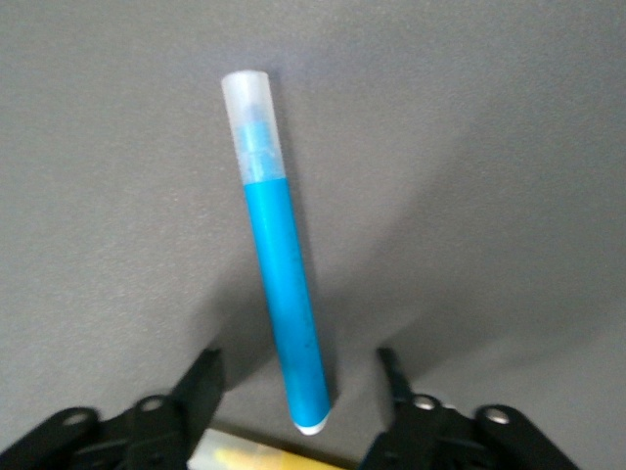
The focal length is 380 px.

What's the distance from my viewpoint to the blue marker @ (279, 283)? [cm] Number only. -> 13.1
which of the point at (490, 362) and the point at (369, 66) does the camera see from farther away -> point at (490, 362)
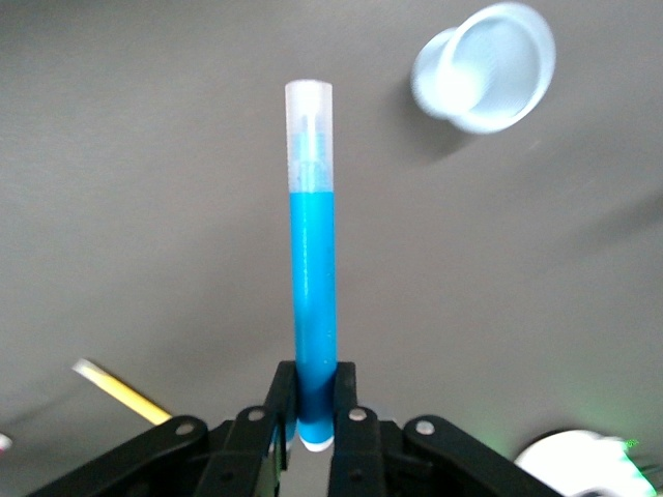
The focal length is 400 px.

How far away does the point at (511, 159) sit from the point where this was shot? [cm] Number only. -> 44.4
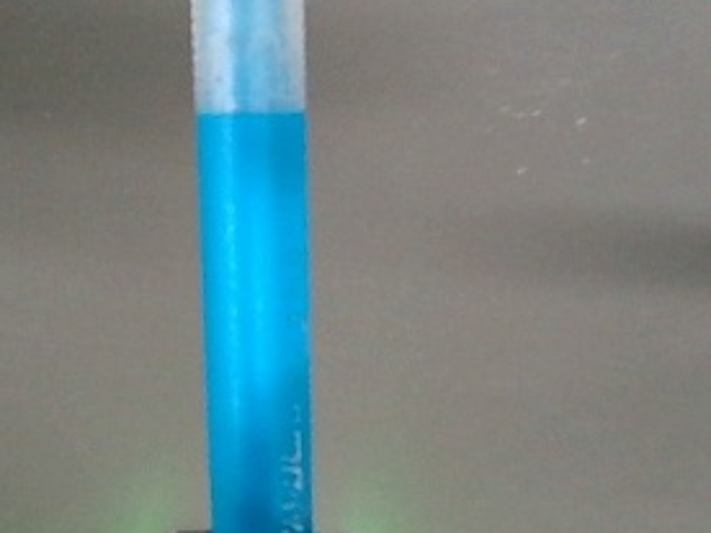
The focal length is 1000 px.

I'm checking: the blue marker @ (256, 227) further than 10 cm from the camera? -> Yes.
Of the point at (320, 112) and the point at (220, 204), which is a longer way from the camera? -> point at (320, 112)
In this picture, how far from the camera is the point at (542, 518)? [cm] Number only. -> 60.5
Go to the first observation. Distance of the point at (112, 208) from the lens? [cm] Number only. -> 13.8
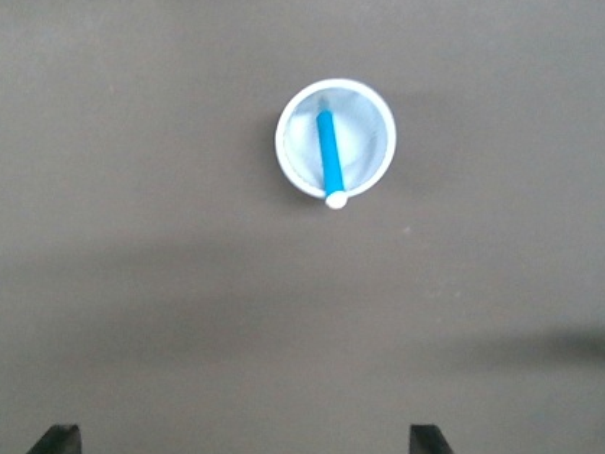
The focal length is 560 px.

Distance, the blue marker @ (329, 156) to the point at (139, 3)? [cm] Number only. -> 22.6
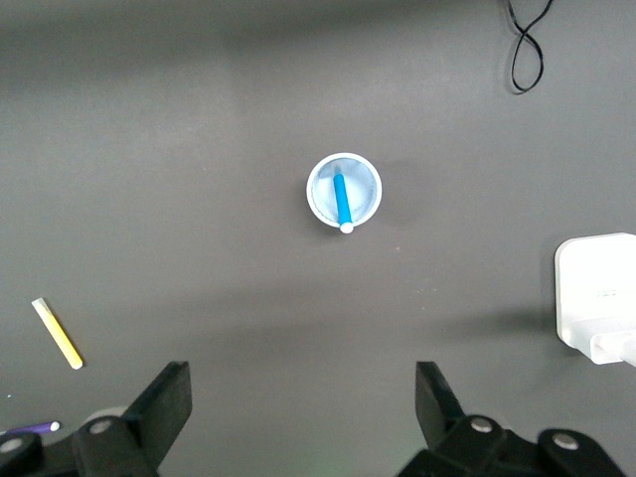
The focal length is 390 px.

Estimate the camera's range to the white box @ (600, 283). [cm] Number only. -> 55.5
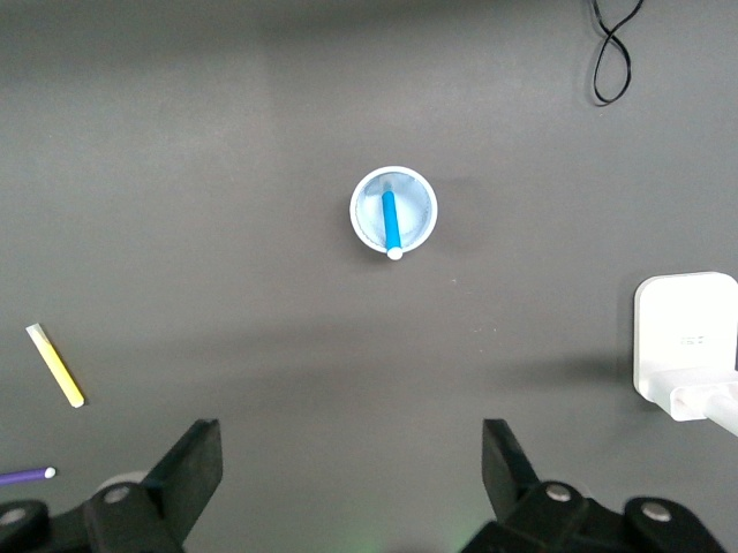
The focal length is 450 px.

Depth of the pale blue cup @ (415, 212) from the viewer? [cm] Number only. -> 54.6
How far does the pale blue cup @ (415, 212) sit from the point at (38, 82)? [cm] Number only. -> 49.6
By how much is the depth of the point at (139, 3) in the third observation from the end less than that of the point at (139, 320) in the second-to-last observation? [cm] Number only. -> 12.8
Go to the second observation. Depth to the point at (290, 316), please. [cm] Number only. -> 48.8
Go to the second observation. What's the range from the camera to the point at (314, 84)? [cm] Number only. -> 13.1
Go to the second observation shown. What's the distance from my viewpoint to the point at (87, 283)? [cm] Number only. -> 44.6
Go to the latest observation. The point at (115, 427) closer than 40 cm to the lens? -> No.
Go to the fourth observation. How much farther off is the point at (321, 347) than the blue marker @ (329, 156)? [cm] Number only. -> 13.9
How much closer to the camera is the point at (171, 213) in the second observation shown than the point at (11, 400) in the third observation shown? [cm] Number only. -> 11.8
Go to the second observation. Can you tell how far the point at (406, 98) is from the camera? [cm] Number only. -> 40.9
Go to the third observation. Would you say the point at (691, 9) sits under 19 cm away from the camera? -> No.
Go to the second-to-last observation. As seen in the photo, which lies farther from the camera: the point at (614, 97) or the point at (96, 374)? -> point at (96, 374)
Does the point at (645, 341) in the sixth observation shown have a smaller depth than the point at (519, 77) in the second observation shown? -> No.
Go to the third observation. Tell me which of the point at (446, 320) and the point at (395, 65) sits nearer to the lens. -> point at (395, 65)
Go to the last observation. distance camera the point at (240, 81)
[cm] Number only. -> 53.7
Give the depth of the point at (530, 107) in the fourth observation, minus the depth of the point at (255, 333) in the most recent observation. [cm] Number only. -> -8.9
